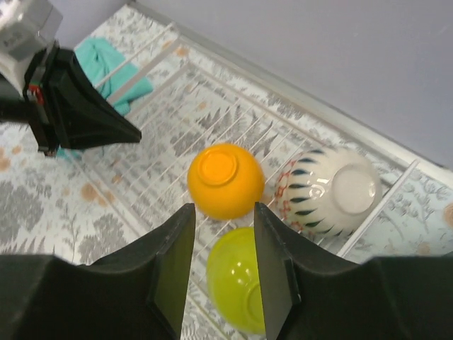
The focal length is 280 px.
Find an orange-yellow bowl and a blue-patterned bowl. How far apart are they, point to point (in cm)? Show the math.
Orange-yellow bowl: at (225, 177), depth ≈ 34.4 cm
Blue-patterned bowl: at (328, 189), depth ≈ 29.5 cm
Gap across the image ≈ 11.0 cm
Depth gap = 34.4 - 29.5 = 4.9 cm
Straight-line distance = √(gap across the image² + depth gap²) = √(11.0² + 4.9²) = 12.0 cm
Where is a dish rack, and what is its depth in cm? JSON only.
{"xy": [203, 104], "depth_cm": 53.2}
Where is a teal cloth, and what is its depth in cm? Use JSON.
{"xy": [98, 57], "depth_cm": 62.1}
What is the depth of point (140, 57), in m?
0.63
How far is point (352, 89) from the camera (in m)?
0.42
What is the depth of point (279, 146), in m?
0.46
